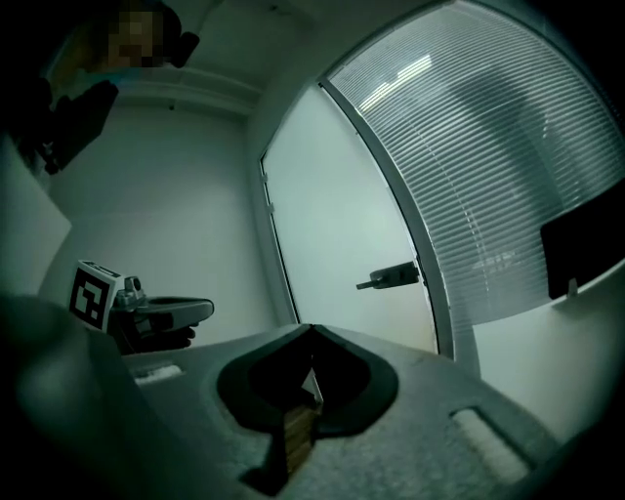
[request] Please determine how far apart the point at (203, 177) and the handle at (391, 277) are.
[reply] 1.642 m
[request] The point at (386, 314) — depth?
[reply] 0.578 m
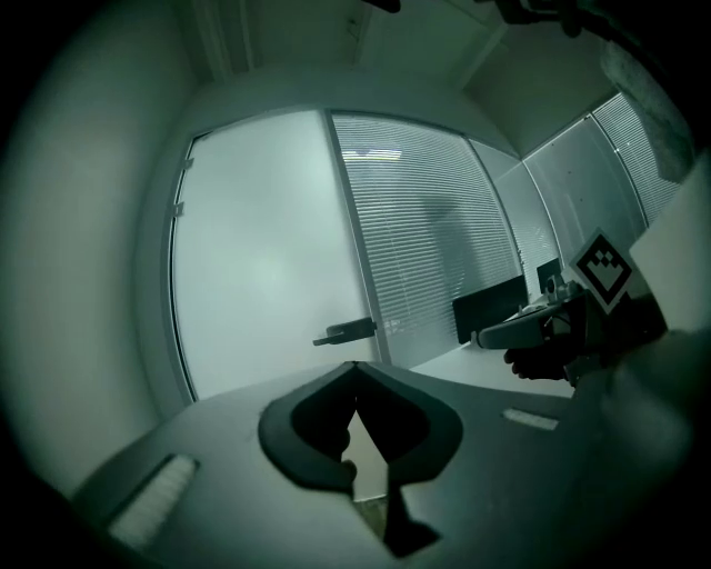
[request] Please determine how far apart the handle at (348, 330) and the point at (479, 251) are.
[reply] 0.928 m
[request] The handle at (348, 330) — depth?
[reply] 0.587 m
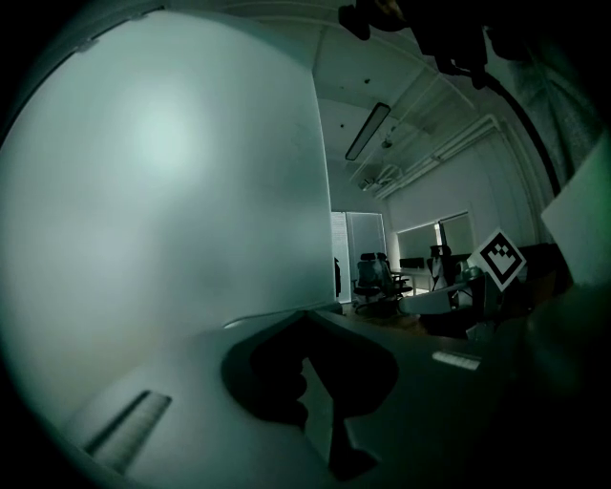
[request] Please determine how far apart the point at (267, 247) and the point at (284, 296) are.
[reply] 0.076 m
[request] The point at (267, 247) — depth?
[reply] 0.201 m
